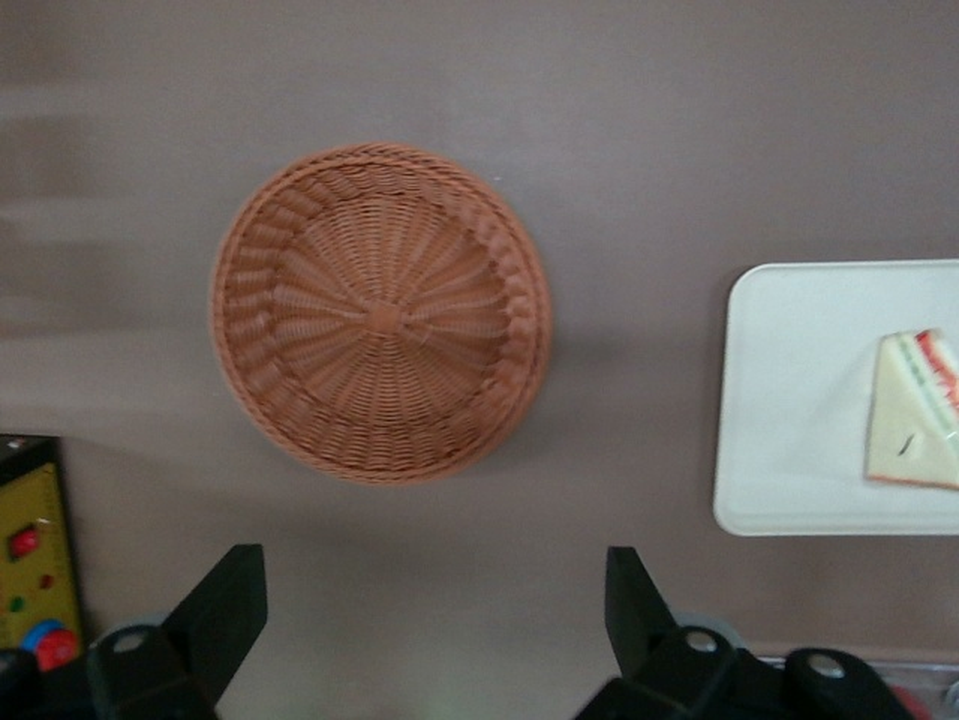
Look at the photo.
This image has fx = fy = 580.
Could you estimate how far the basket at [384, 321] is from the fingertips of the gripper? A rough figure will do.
About 39 centimeters
